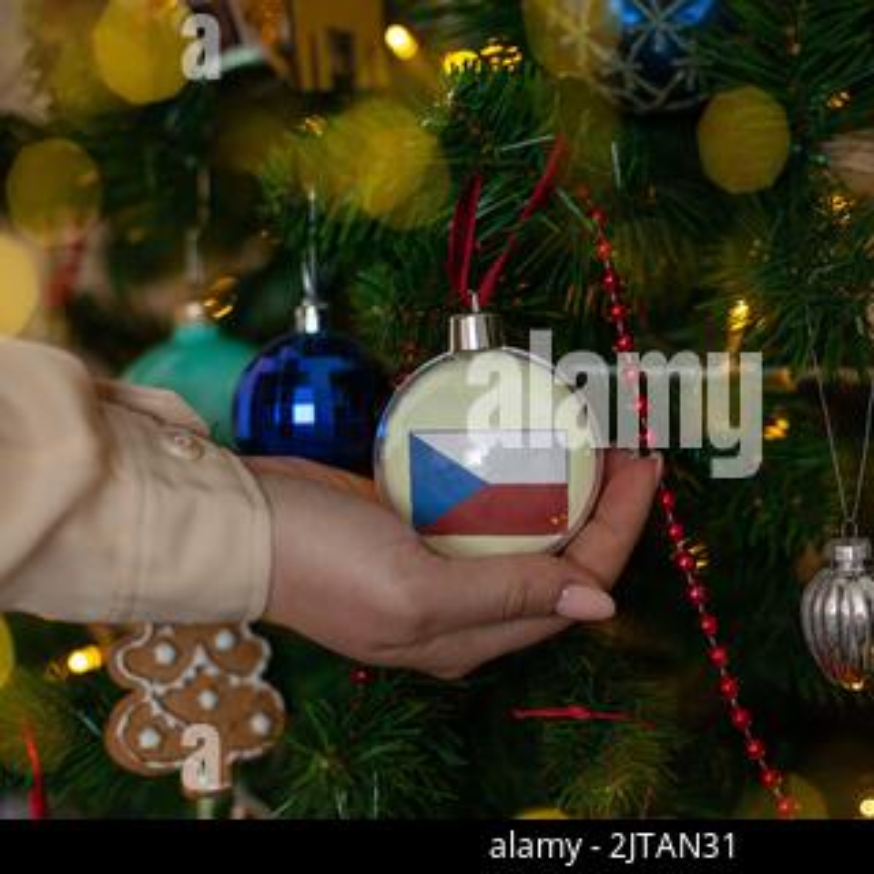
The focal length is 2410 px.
Query: i wonder if the czech flag ornament seen at (490, 449) is wider than 10 cm
(yes/no)
Result: no
Query: Can u tell how long the red ribbon hanger seen at (471, 233) is
Report lengths in cm.
Result: 6.9 cm
Query: Can u tell how long the ornament hanging string seen at (831, 435) is
Report lengths in cm.
Result: 9.0 cm
Query: Is the width of the ornament hanging string seen at (831, 435) above 3.8 cm? (yes/no)
Result: no
Query: Any idea how wide the gingerbread cookie seen at (192, 703) is? Report lengths in cm.
Result: 7.0 cm
